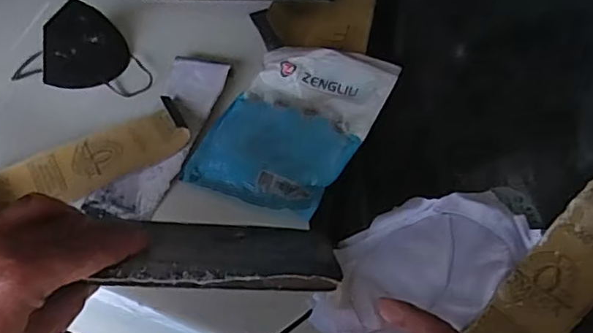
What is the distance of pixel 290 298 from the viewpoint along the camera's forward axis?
0.581 metres

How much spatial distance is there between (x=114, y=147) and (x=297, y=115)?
215 mm

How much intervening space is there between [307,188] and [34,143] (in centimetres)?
41.1

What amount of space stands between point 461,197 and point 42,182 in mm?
446

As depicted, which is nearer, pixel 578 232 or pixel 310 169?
pixel 578 232

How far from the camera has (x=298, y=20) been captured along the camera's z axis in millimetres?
752

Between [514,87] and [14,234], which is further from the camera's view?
[514,87]

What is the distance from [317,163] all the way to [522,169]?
7.89 inches

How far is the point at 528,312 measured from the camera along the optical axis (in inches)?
19.08

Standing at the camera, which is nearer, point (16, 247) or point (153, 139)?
point (16, 247)

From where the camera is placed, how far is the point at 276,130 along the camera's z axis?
24.54 inches

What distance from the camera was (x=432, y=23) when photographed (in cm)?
74.9

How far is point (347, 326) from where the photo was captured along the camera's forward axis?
1.651ft

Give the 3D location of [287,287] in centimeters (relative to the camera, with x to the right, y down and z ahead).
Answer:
(-0.6, 8.0, 37.6)

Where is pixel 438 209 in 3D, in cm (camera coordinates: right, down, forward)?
(13.7, 4.2, 56.3)

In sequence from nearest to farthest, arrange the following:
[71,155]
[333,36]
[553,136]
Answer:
[553,136] → [71,155] → [333,36]

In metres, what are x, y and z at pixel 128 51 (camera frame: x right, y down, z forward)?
(-0.228, -0.156, 0.763)

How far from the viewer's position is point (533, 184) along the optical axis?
0.556 metres

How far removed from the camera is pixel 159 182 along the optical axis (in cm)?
61.6

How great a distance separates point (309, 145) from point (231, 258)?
244mm

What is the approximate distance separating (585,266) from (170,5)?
0.595 m

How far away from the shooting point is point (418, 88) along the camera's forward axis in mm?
676

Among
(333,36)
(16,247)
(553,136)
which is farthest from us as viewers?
(333,36)
